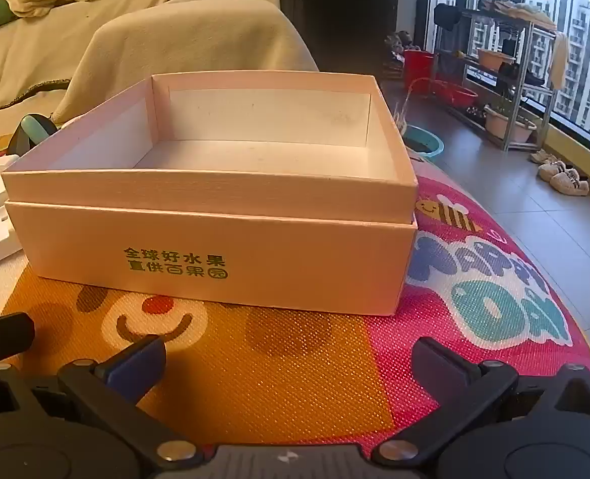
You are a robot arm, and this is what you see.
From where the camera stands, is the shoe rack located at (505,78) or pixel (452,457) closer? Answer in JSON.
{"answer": "pixel (452,457)"}
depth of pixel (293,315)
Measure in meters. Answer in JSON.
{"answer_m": 0.170}
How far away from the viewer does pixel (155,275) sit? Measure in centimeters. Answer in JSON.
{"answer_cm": 16.8}
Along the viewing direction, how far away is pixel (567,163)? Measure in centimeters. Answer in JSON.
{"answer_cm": 168.6}
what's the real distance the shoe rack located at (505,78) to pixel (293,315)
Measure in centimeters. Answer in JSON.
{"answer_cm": 217.3}
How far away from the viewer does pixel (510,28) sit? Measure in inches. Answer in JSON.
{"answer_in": 70.6}
